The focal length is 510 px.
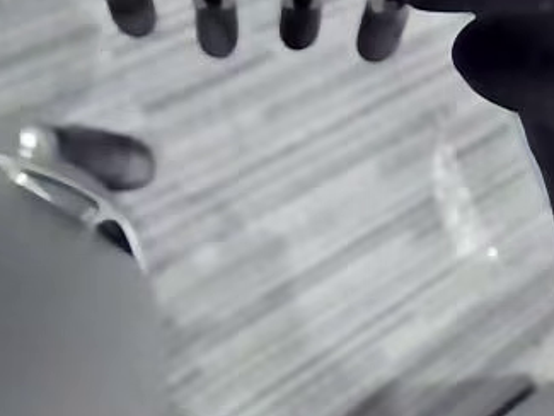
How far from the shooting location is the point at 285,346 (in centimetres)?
66.0

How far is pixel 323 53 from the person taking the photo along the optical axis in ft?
2.207

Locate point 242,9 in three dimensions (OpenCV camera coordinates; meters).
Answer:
(-0.043, -0.253, 0.632)

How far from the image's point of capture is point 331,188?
67.9 centimetres

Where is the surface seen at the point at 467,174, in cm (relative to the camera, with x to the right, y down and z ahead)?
(27.7, -5.1, 75.8)

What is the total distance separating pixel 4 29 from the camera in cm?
53.2

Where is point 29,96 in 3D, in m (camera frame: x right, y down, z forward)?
(-0.271, -0.123, 0.543)

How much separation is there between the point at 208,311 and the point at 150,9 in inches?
19.43

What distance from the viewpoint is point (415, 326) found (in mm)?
728

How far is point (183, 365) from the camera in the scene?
61.3 cm

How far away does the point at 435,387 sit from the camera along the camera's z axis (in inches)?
29.16

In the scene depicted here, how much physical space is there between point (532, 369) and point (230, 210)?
0.525 m

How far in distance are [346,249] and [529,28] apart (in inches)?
24.91

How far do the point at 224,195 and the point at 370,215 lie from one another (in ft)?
0.678

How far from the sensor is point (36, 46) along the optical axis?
54.5cm

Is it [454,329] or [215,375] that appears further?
[454,329]

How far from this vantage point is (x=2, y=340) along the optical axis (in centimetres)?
18.2

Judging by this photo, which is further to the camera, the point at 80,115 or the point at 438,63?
the point at 438,63

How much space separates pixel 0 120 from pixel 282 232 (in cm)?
34.9

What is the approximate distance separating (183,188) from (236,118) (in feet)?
0.360

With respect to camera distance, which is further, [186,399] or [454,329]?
[454,329]
